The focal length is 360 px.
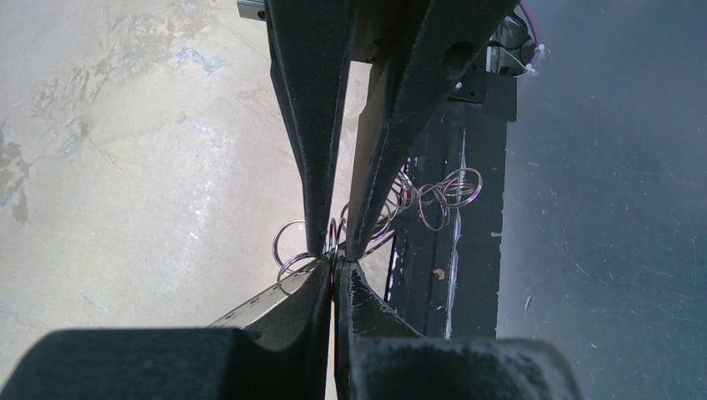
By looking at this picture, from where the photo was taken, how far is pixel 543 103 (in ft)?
1.455

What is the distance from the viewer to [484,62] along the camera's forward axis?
1.479ft

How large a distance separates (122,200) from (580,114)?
1.760 feet

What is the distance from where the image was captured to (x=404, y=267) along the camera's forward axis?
36.7 cm

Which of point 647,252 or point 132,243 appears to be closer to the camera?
point 132,243

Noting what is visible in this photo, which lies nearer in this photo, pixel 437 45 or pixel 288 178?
pixel 437 45

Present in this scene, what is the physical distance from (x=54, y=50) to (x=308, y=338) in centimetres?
52.9

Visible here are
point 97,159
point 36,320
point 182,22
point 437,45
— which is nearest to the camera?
point 437,45

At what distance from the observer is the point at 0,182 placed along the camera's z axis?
35.9 centimetres

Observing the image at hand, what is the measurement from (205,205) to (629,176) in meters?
0.485

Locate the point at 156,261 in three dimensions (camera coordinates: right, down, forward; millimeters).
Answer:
(-199, 57, 348)

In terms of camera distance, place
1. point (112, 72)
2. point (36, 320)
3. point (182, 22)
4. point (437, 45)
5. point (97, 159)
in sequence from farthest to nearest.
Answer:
point (182, 22) → point (112, 72) → point (97, 159) → point (36, 320) → point (437, 45)

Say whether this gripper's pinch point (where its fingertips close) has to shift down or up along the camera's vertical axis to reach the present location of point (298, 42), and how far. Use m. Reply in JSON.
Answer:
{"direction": "up", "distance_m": 0.061}

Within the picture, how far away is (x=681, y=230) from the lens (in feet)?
1.322

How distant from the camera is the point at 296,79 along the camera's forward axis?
89mm

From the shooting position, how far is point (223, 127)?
1.314 feet

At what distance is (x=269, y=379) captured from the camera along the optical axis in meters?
0.047

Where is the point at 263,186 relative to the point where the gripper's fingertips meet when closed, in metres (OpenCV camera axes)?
(-0.094, -0.042, 0.235)

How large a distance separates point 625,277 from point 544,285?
0.310ft

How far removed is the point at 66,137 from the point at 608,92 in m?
0.647

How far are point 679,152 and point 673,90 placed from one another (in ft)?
0.307

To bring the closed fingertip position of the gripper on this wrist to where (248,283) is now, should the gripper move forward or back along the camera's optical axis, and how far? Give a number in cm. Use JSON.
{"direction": "forward", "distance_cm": 20.1}

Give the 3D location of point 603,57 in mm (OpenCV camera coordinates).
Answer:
(329, -196, 477)

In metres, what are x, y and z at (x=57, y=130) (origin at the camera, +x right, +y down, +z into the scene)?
(-0.327, -0.079, 0.382)

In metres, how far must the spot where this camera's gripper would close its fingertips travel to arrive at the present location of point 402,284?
0.227

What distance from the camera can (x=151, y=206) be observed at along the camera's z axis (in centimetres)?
36.5
